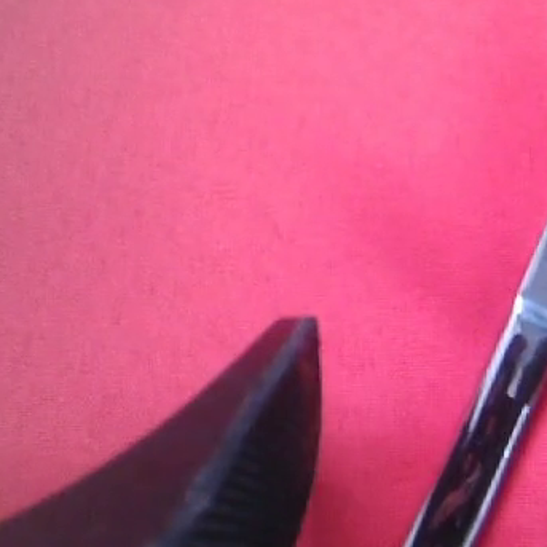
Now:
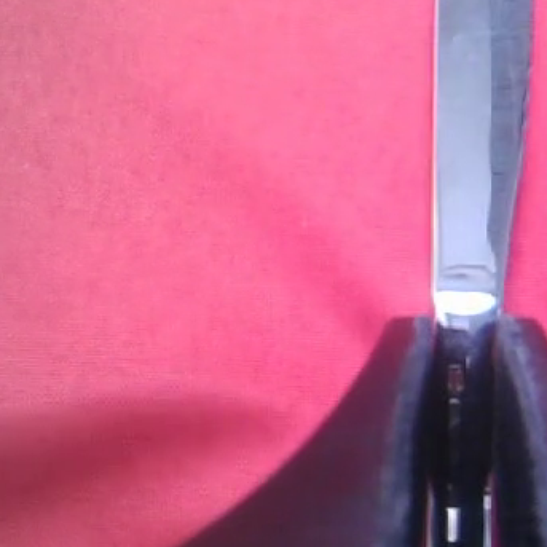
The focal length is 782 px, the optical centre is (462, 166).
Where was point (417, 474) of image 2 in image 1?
on the gripper
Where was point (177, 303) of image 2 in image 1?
hidden
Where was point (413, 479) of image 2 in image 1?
on the gripper
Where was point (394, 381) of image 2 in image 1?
on the gripper
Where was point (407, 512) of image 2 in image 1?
on the gripper
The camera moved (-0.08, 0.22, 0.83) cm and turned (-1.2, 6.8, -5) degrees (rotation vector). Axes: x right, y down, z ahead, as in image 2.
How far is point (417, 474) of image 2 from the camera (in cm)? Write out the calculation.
Match in image 1: it moves with the camera, so can't triangulate
Estimated depth ≈ 7.8 cm
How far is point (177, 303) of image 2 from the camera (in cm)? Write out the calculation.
Match in image 1: hidden, so can't triangulate
Estimated depth ≈ 13.0 cm
